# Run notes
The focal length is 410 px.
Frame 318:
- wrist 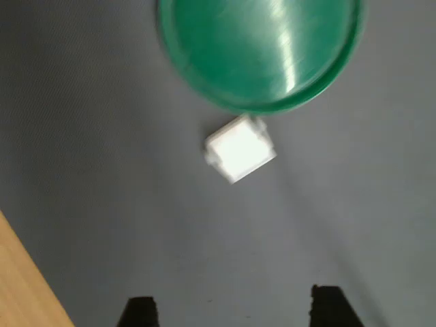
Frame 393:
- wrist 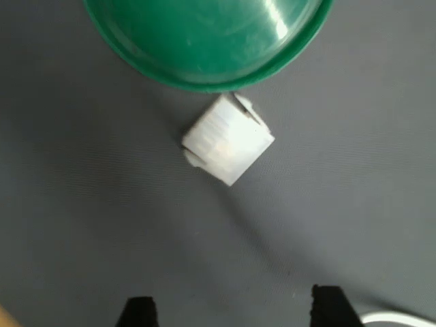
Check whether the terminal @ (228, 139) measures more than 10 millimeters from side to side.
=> yep
